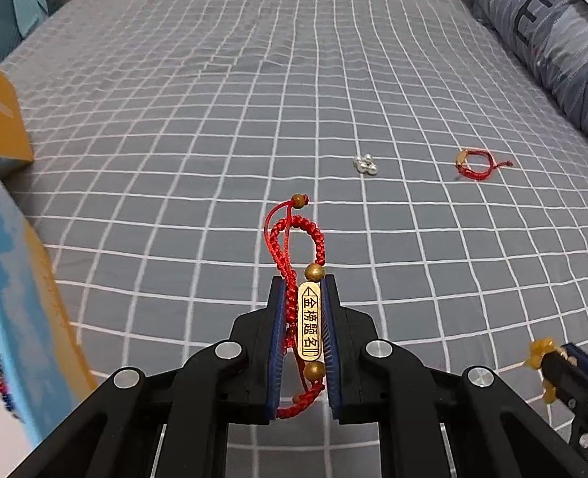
Let me know the depth of the spot at (90,326). 9.0 inches
What's the distance to the spot at (56,266) from the camera position? 10.0 inches
From this vantage point, how far off is the spot at (381,23)? 26.4 inches
From where this photo was taken, how far away is the spot at (445,266)? 11.0 inches
